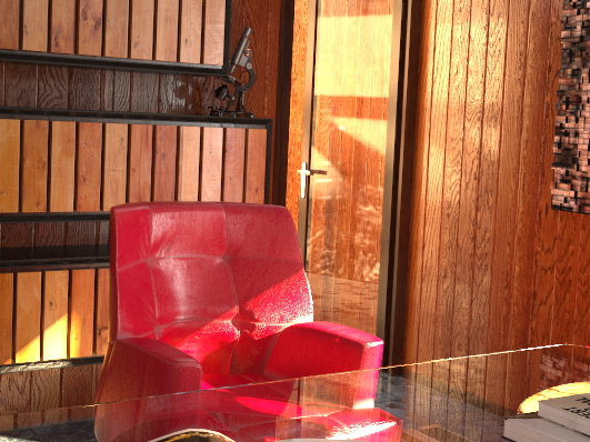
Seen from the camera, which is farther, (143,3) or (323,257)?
(323,257)

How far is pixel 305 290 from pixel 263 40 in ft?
5.22

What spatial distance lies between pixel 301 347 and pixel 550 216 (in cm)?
154

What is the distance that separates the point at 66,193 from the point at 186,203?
72cm

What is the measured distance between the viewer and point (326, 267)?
16.4ft

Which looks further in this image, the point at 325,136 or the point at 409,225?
the point at 325,136

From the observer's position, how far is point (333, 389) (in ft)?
7.05

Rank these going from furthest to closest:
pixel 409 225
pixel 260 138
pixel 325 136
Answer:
pixel 325 136 → pixel 409 225 → pixel 260 138

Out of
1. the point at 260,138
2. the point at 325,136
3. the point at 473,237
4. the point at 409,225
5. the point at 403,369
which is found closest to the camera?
the point at 403,369

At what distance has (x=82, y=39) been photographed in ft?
11.1

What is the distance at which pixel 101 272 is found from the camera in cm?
353

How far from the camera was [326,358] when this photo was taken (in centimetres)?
263

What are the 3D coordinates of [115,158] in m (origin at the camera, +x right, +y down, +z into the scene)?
(-0.63, -0.22, 3.50)

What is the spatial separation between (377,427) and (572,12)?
2.27 metres

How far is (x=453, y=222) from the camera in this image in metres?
4.35

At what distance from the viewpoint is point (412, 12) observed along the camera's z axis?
4.48 metres

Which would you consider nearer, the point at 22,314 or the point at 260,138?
the point at 22,314

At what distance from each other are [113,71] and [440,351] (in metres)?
1.89

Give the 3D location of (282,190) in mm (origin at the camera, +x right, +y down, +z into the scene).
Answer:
(-51, -131, 4232)

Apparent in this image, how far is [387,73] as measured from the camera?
15.2 ft

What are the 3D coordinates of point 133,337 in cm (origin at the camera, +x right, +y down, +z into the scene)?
(-42, 30, 260)

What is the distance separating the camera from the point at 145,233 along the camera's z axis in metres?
2.76

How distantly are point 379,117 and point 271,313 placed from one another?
2044 mm
